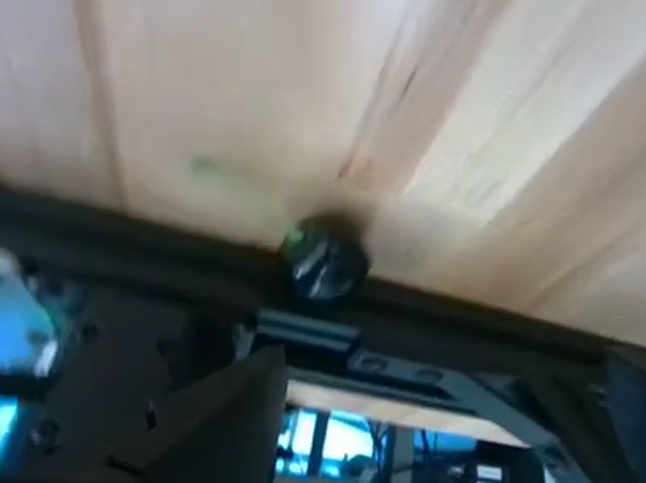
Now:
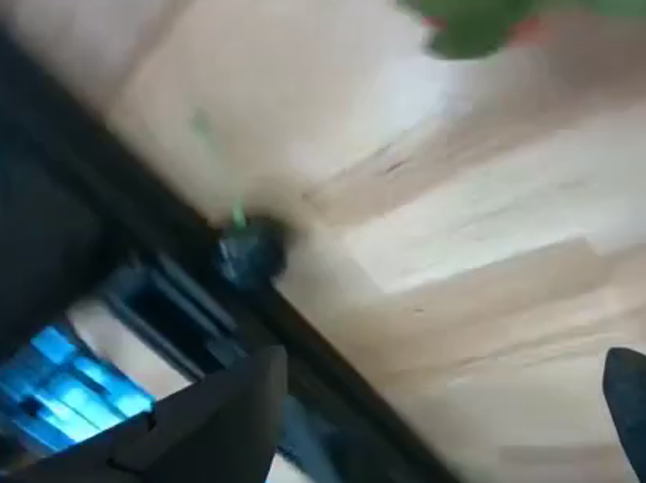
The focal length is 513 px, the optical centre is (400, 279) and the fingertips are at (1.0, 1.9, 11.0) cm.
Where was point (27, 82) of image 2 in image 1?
[49, 227]
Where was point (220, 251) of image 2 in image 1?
[295, 276]
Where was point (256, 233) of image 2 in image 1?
[322, 239]
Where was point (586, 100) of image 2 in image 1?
out of view
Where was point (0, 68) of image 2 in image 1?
[21, 228]
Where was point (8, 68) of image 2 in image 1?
[27, 224]
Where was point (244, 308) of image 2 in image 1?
[363, 313]
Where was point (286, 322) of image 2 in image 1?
[410, 303]
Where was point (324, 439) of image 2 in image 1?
[504, 389]
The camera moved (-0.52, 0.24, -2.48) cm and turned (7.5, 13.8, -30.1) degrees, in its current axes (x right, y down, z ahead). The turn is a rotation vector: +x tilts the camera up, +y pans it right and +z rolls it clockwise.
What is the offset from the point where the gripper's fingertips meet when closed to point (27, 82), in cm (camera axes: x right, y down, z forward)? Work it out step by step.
Same point in image 1: (49, 227)
Lens distortion: small
Corrected for the turn = (49, 227) rotated by (-7.5, -13.8, 30.1) degrees = (-74, 53)
Disparity in x = -74 - 27 = -101 px
Pixels from centre = -74 - 400 = -474 px
Depth = (focal length × move right - pixels from centre × move ahead) / disparity = (513 × (-0.52) - (-474) × (-2.48)) / (-101) = (-266.76 - 1175.52) / (-101) = -1442.28 / (-101) = 14.3 cm
Right of the camera = (x - centre x) × depth / focal length = (27 - 400) × 14.3 / 513 = -10.4 cm
Down from the camera = (y - centre y) × depth / focal length = (82 - 279) × 14.3 / 513 = -5.5 cm
Offset = (right, down, depth) - fingertips = (-10.4, -5.5, 14.3) - (1.0, 1.9, 11.0) = (-11.4, -7.4, 3.3) cm
Would closing now pinch that exact spot? no
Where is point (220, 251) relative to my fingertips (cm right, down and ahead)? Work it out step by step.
Same point in image 1: (295, 276)
Lens distortion: small
Corrected for the turn = (295, 276) rotated by (-7.5, -13.8, 30.1) degrees = (162, 253)
Disparity in x = 162 - 220 = -58 px
Pixels from centre = 162 - 400 = -238 px
Depth = (focal length × move right - pixels from centre × move ahead) / disparity = (513 × (-0.52) - (-238) × (-2.48)) / (-58) = (-266.76 - 590.24) / (-58) = -857 / (-58) = 14.8 cm
Right of the camera = (x - centre x) × depth / focal length = (220 - 400) × 14.8 / 513 = -5.2 cm
Down from the camera = (y - centre y) × depth / focal length = (251 - 279) × 14.8 / 513 = -0.8 cm
Offset = (right, down, depth) - fingertips = (-5.2, -0.8, 14.8) - (1.0, 1.9, 11.0) = (-6.2, -2.7, 3.8) cm
Would closing now pinch that exact spot? no
